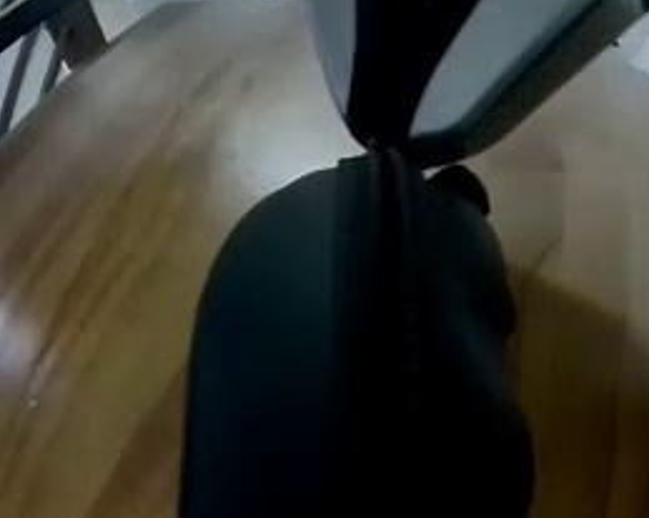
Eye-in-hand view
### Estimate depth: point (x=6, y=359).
139 mm

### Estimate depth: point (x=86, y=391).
126 mm

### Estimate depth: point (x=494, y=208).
168 mm

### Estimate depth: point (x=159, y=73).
282 mm

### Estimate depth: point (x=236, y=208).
177 mm

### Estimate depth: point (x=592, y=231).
158 mm

